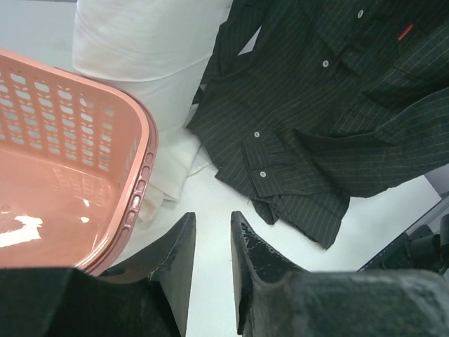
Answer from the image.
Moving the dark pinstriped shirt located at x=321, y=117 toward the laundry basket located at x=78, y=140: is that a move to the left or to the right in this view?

left

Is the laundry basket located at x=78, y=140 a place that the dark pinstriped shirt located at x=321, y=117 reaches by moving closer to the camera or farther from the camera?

closer

